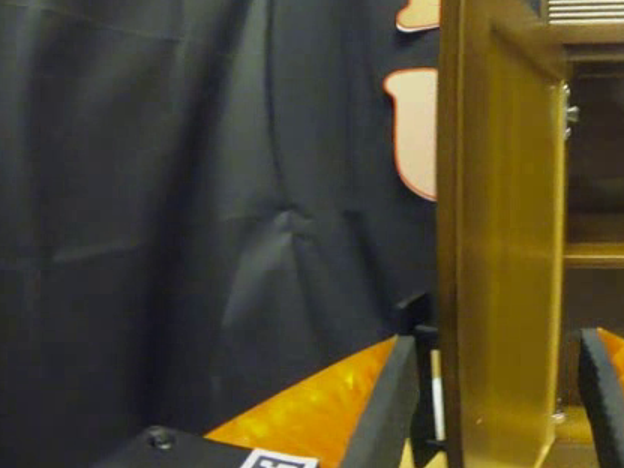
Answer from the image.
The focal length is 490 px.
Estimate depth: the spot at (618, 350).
It's 114 mm away.
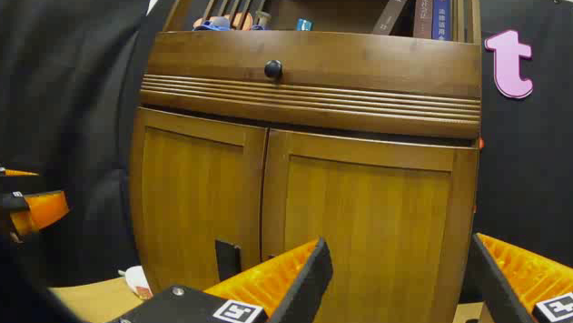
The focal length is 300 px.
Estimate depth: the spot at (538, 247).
It's 696 mm away.
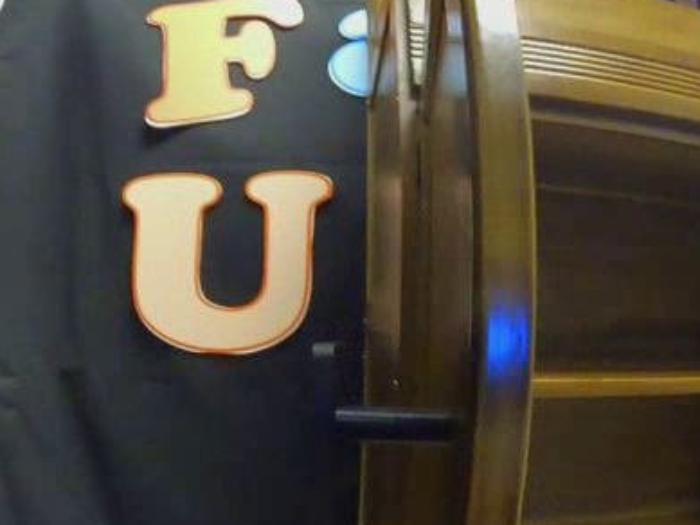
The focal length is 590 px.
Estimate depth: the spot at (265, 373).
It's 889 mm away.
